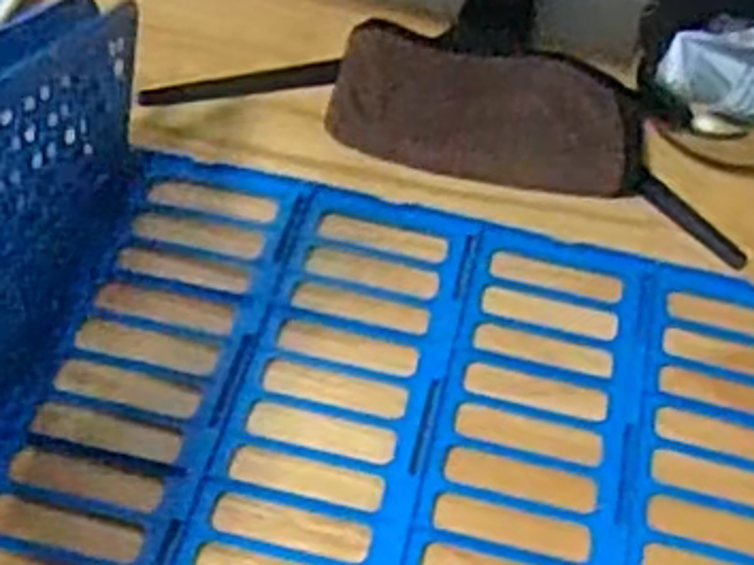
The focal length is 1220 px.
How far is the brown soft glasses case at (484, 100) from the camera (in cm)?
58.2
